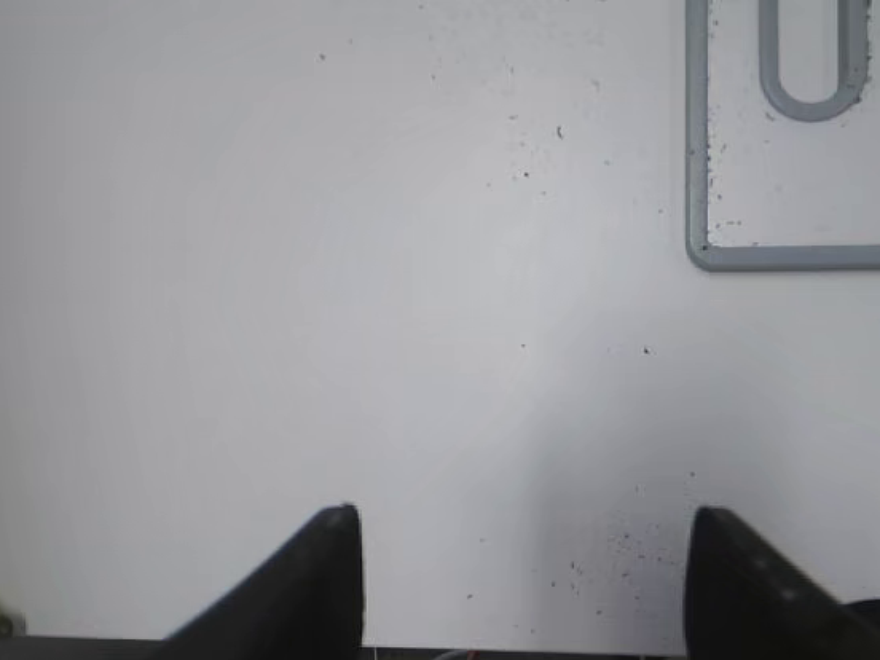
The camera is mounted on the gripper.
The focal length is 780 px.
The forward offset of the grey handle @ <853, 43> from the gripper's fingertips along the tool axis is 23 centimetres.
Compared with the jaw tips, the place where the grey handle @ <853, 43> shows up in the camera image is higher.
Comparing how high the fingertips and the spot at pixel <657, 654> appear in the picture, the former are higher.
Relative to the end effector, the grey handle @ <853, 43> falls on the right.
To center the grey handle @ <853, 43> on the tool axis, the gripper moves 13 centimetres right and 8 centimetres up.
